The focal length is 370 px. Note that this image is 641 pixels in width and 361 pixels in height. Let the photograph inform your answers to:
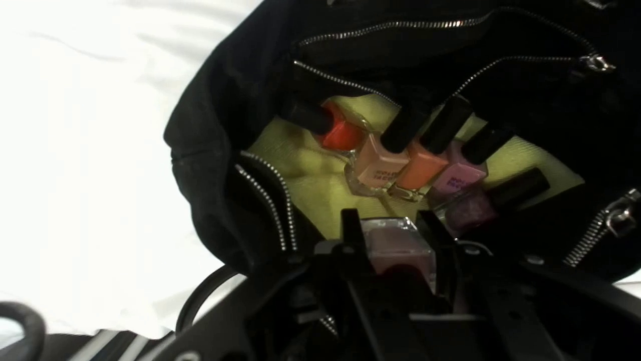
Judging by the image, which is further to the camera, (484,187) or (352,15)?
(484,187)

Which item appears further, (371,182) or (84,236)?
(84,236)

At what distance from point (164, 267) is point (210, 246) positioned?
22.4 centimetres

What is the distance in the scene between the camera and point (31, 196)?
36.7 centimetres

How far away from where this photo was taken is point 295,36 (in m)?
0.191

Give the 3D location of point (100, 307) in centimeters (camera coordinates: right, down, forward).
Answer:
(-24.3, 13.6, 40.4)

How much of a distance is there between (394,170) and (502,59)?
9.6 centimetres

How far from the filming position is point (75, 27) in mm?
298

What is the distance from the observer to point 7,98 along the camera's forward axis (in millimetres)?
330

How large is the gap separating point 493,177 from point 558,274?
0.162m

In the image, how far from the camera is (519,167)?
0.258 m

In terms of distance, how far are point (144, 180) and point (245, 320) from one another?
290 millimetres

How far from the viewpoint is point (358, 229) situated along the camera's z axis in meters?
0.147

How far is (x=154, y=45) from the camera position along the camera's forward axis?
0.969 feet

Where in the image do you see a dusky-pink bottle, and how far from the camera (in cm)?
(397,246), 14.2 cm

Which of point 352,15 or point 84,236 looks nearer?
point 352,15

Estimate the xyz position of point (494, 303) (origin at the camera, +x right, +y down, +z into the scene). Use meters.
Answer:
(0.043, 0.030, 0.092)

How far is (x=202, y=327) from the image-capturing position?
0.293 feet
